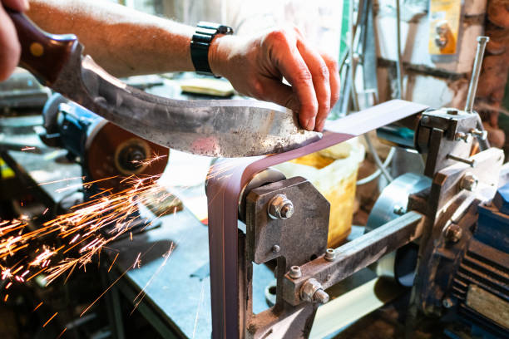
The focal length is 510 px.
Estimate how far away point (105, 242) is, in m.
0.90
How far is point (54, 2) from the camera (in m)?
0.85
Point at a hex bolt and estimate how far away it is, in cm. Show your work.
Location: (313, 292)
Edge pixels: (302, 285), (328, 301)
Apparent size = √((328 - 302)² + (301 - 285)²) = 31 px
Physical size ≈ 3.4 cm
Depth = focal length · physical size / apparent size = 510 · 3.4 / 31 = 55.9 cm
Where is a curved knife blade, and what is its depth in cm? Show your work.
Location: (159, 111)
Edge pixels: (22, 56), (318, 139)
Apparent size = √((318 - 22)² + (139 - 56)²) = 307 px
Physical size ≈ 32.7 cm
Depth = focal length · physical size / apparent size = 510 · 32.7 / 307 = 54.3 cm
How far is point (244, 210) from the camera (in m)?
0.57
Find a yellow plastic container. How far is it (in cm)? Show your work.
Location: (332, 182)
Edge pixels: (325, 149), (343, 240)
Apparent size = √((343 - 325)² + (240 - 149)²) = 93 px
Physical size ≈ 16.5 cm
Depth = focal length · physical size / apparent size = 510 · 16.5 / 93 = 90.5 cm
